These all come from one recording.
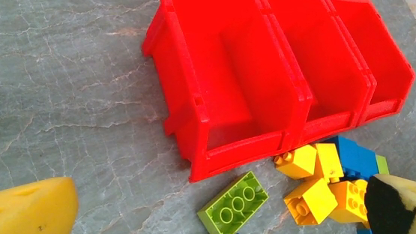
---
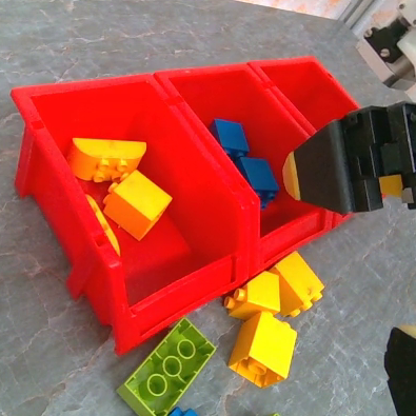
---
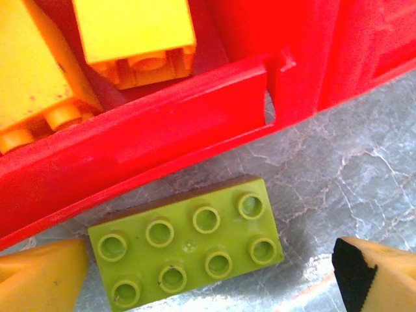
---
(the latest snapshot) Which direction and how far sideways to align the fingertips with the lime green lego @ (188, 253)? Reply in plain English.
That's 7 millimeters to the left.
